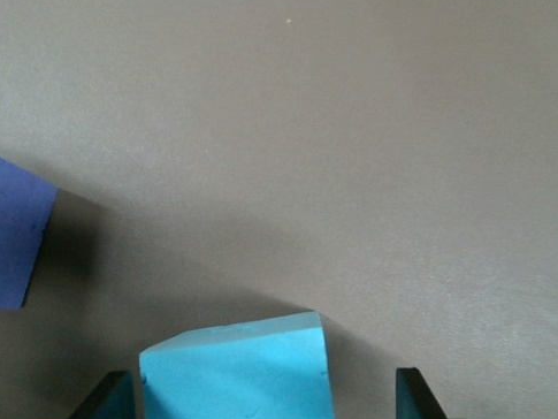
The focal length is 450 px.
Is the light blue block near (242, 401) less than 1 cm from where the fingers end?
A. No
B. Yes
A
